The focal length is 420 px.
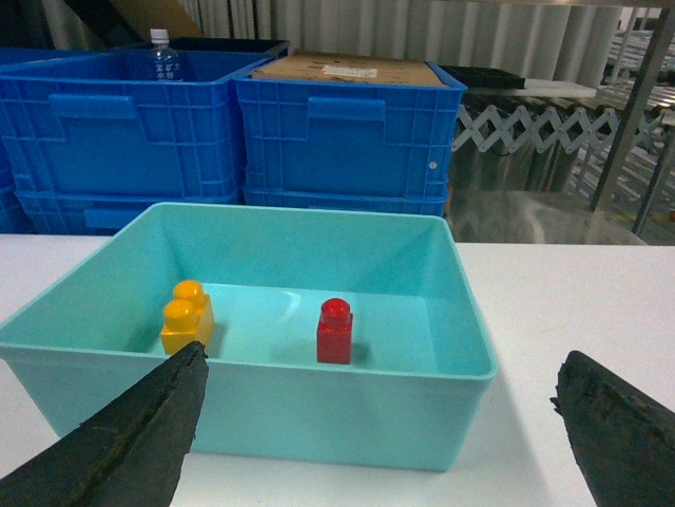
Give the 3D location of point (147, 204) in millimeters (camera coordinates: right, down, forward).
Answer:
(-282, -83, 598)

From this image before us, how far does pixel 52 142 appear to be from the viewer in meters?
0.556

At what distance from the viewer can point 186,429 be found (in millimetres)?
89

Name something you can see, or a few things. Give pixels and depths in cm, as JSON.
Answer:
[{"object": "red block", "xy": [334, 331], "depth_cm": 36.3}, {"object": "blue box", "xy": [317, 406], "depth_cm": 26.0}]

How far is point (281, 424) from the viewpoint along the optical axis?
27.4cm

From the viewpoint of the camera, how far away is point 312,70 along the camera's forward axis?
2.296ft

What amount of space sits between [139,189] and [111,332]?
28.9cm

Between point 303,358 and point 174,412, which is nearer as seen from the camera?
point 174,412

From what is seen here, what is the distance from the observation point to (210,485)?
0.925 ft

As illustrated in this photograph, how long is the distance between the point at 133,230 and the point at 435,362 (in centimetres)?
30.9

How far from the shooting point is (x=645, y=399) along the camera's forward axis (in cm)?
8.6

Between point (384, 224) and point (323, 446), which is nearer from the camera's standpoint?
point (323, 446)

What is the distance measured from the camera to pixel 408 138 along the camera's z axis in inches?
23.27

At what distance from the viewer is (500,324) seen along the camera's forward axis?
1.464 ft

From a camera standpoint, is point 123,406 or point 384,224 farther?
point 384,224

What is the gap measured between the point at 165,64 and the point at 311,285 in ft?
1.960

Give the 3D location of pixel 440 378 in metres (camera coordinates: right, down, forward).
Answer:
(0.053, 0.065, 0.239)

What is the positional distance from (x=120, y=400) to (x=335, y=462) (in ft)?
0.811
